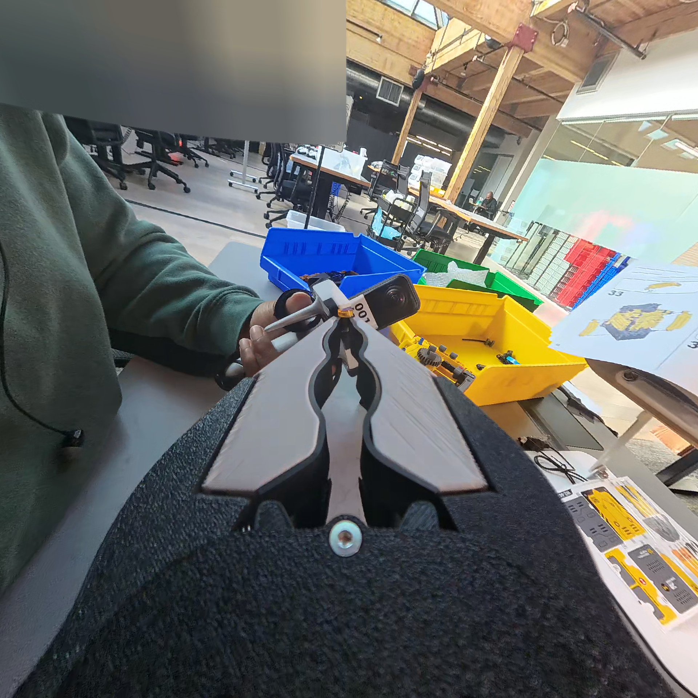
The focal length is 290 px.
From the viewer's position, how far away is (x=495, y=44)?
15.393 ft

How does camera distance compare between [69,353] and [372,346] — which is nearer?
[372,346]

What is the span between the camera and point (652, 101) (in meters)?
3.61

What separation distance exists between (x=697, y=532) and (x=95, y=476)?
688 mm

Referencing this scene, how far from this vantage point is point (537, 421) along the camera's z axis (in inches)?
18.87

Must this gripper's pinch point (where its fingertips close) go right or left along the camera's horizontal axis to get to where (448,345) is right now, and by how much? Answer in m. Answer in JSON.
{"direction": "right", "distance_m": 0.201}

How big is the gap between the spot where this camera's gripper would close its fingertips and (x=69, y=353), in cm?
23.0

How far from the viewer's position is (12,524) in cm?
17.3

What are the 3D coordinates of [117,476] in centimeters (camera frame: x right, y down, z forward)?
(-18.7, 10.3, 23.6)

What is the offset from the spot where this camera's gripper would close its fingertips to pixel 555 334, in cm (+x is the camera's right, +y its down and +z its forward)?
(25.3, -0.4, 20.7)

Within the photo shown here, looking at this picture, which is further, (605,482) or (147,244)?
(605,482)

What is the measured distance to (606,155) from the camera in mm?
4149

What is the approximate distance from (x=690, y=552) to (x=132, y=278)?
2.361 feet

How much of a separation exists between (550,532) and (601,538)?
392mm

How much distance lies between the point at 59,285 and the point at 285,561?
0.941ft

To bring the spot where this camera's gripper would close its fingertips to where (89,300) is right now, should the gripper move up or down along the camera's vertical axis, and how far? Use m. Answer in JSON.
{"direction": "up", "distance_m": 0.028}

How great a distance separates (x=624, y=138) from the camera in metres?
3.95

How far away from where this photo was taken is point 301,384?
0.302 feet

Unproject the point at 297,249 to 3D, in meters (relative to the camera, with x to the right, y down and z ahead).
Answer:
(-0.111, -0.212, 0.628)

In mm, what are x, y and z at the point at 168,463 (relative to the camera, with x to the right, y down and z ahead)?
(-42, 27, 68)

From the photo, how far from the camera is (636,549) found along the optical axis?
12.34 inches

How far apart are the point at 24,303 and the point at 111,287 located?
0.14m

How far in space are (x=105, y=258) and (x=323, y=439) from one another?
0.37m

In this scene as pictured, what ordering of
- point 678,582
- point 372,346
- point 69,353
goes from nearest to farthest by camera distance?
point 372,346
point 69,353
point 678,582

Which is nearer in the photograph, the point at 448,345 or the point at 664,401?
the point at 664,401

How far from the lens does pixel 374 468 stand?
72 mm

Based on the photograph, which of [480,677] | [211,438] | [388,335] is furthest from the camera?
[388,335]
